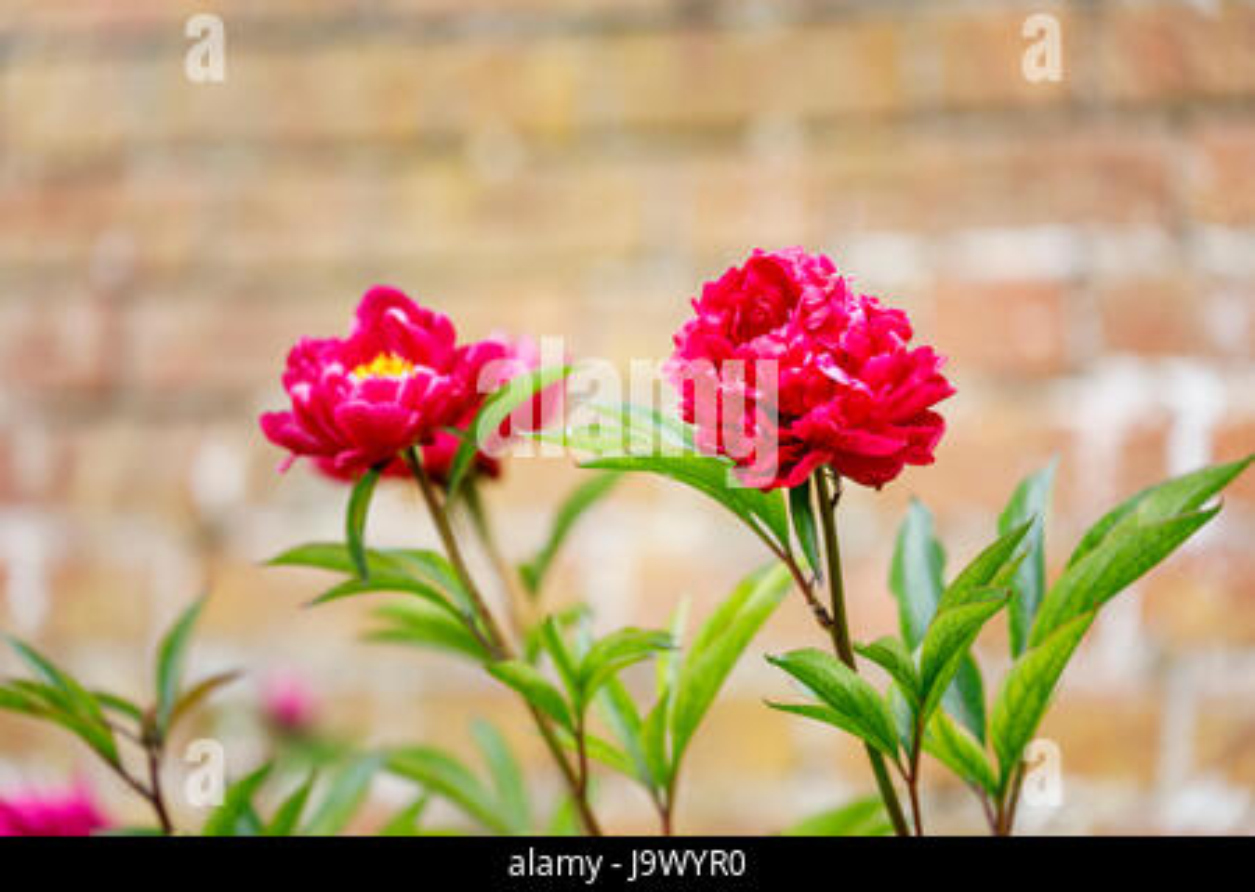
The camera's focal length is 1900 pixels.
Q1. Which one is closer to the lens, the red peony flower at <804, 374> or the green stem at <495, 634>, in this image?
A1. the red peony flower

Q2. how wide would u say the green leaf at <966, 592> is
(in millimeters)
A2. approximately 36 millimeters

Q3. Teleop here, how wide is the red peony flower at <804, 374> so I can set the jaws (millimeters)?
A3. approximately 111 millimeters

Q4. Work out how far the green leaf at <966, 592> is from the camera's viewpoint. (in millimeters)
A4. approximately 781 millimeters

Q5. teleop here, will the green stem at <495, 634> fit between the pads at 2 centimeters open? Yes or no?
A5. yes

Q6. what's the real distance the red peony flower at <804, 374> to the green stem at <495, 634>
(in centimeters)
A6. approximately 22.8 centimeters

